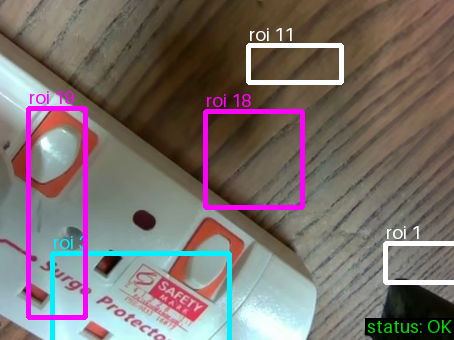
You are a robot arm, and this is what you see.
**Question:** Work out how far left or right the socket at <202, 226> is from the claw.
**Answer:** 0.005 m right

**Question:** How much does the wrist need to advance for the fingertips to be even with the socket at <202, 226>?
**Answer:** 0.030 m

